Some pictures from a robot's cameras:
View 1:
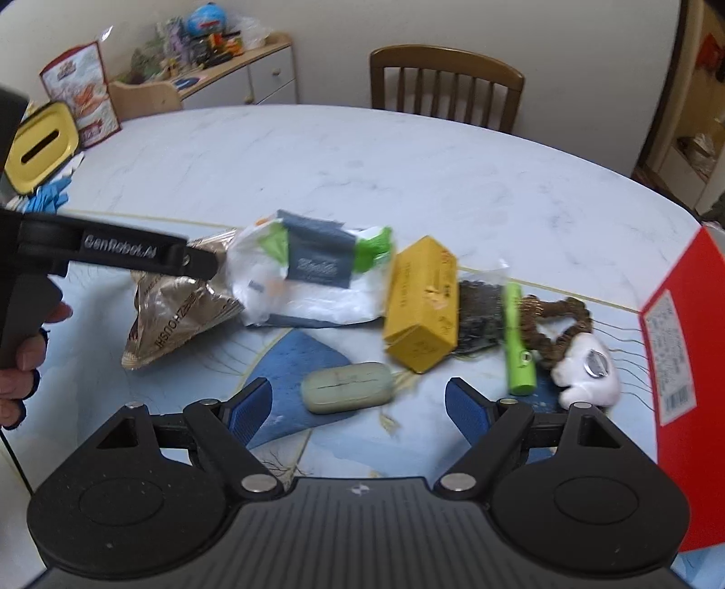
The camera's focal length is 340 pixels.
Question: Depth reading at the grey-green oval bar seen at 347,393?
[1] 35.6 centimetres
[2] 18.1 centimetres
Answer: 2

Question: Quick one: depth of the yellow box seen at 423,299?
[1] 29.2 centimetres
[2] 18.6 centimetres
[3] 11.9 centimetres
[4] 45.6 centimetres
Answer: 2

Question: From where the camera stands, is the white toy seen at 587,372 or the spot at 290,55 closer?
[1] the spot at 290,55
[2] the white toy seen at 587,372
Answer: 2

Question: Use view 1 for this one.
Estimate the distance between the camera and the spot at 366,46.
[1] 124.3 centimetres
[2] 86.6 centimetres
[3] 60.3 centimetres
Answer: 2

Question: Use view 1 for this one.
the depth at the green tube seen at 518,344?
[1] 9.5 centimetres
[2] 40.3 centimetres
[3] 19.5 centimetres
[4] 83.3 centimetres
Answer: 3

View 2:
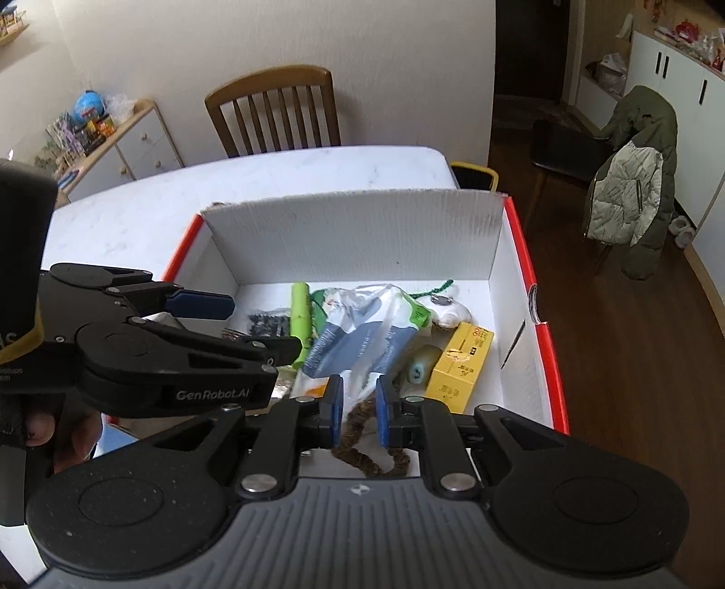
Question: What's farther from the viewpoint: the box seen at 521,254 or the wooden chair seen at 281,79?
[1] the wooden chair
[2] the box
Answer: 1

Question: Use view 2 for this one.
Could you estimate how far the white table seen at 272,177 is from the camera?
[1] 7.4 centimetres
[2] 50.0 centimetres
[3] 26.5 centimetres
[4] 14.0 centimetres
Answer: 2

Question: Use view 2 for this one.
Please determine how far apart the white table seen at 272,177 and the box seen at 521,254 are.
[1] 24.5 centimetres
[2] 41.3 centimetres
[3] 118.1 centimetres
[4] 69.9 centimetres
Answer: 2

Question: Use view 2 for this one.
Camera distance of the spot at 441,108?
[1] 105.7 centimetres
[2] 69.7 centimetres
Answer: 1

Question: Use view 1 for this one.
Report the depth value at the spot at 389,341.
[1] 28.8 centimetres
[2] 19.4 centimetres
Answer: 2

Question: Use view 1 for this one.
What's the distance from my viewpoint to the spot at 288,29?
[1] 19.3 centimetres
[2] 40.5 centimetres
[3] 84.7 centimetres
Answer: 3

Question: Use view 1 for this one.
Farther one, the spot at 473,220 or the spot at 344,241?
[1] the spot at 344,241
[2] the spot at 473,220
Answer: 2

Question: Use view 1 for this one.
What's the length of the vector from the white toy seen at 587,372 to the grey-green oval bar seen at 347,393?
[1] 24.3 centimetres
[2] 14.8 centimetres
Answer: 2

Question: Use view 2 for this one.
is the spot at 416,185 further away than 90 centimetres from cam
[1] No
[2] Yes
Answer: 1

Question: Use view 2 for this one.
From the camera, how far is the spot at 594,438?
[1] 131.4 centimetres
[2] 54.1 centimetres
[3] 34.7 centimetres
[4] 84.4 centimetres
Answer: 4

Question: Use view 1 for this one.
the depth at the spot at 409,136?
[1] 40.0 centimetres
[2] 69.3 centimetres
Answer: 1

